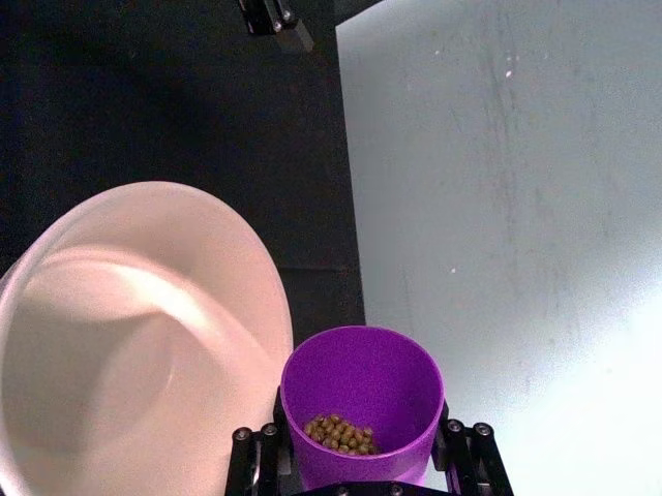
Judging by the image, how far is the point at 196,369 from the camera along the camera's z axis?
8.72 inches

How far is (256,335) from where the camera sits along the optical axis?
0.217 meters

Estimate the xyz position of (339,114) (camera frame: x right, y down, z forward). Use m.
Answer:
(0.012, -0.163, 0.492)

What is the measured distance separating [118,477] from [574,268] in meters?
0.656

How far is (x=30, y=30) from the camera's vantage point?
0.198 m

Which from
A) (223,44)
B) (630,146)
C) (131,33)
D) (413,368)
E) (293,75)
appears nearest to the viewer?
(413,368)

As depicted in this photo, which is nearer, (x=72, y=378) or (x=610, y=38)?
(x=72, y=378)

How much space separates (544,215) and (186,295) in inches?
23.94

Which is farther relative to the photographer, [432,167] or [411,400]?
[432,167]

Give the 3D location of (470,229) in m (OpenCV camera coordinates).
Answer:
(0.243, -0.033, 0.708)

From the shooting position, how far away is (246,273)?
0.212 metres

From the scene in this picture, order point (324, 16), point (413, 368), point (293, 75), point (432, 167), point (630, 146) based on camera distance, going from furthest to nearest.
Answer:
point (432, 167), point (630, 146), point (324, 16), point (293, 75), point (413, 368)

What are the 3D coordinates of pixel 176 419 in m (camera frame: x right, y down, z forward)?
(-0.078, 0.087, 0.206)

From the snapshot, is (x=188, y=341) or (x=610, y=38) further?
(x=610, y=38)

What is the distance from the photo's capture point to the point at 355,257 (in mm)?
467

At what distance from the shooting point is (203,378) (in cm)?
21.8

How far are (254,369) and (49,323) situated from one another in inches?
3.77

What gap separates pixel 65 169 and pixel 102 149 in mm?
26

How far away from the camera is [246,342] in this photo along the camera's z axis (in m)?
0.218

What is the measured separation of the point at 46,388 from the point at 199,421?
2.72 inches

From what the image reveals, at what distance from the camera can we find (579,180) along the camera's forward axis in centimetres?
63.2

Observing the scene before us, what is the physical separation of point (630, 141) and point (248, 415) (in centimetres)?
68.0

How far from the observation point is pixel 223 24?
1.085ft
